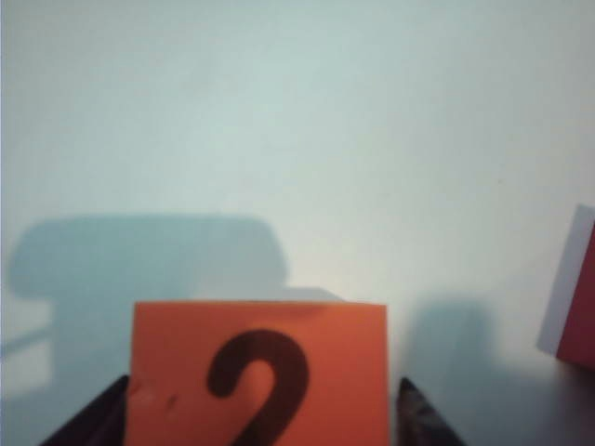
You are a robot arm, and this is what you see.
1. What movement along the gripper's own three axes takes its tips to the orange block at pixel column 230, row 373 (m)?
left by 0.005, up by 0.015 and back by 0.008
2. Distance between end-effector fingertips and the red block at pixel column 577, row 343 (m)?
0.098
